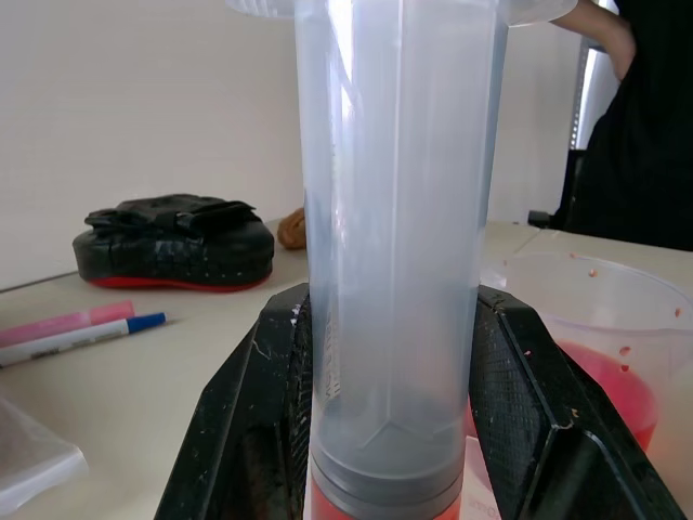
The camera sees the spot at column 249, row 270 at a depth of 45.5 centimeters.
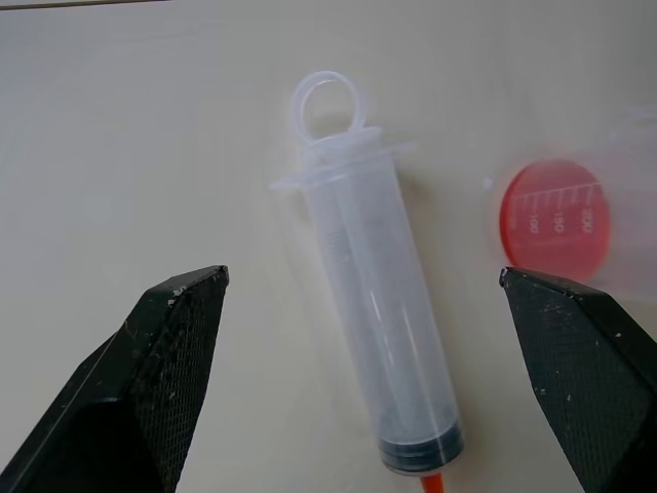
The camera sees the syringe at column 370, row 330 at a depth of 17.4 centimeters.
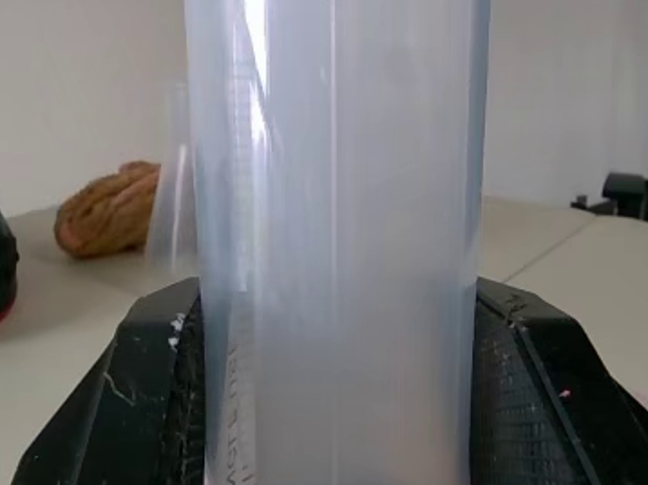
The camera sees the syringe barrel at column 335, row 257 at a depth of 8.2 centimeters.
